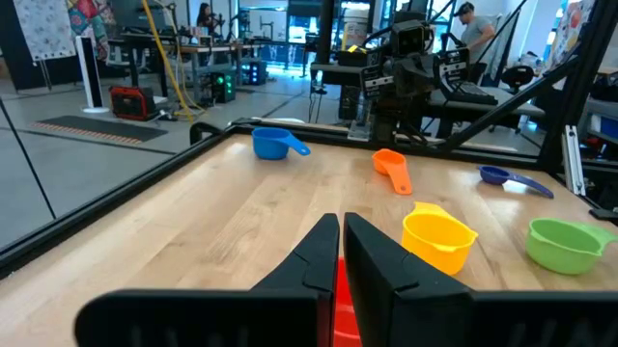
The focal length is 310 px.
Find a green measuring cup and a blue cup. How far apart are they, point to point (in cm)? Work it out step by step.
Green measuring cup: pixel (554, 245), depth ≈ 35.2 cm
Blue cup: pixel (273, 139), depth ≈ 62.1 cm
Offset in the image plane ≈ 38.4 cm
Depth offset = 62.1 − 35.2 = 26.9 cm
Distance = √(offset in the image plane² + depth offset²) = √(38.4² + 26.9²) = 46.9 cm
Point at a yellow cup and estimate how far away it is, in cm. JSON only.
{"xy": [428, 244], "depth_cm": 33.1}
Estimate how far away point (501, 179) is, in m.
0.593
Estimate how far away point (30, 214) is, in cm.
194.5
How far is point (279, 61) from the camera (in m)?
5.376
